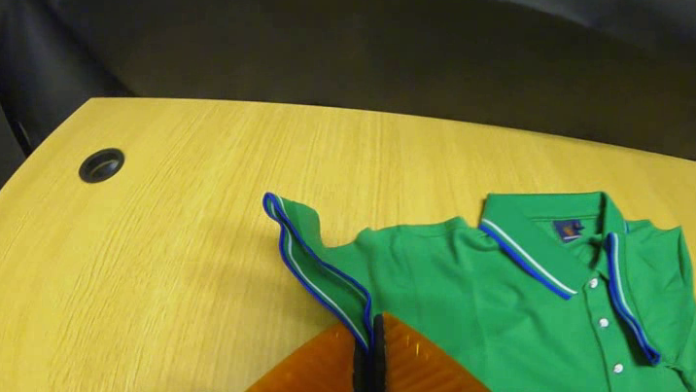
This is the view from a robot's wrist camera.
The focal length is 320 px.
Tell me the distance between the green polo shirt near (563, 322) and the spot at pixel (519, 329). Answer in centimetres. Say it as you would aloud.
four centimetres
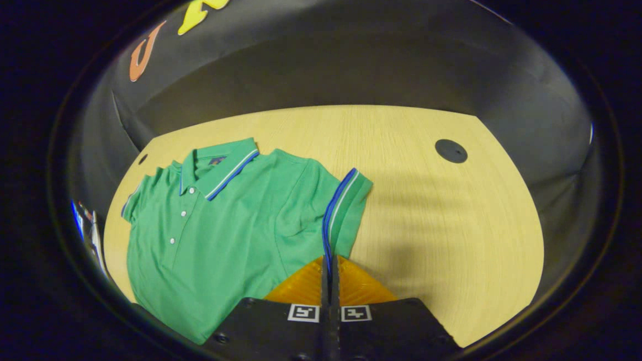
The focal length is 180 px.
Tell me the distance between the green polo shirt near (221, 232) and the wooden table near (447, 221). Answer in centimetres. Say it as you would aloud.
twenty-four centimetres
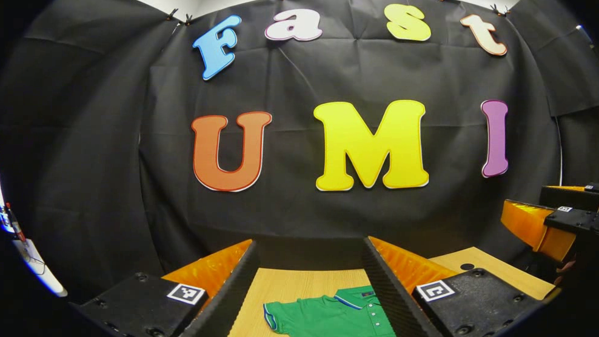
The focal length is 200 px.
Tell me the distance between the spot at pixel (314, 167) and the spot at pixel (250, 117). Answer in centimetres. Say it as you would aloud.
twenty-five centimetres
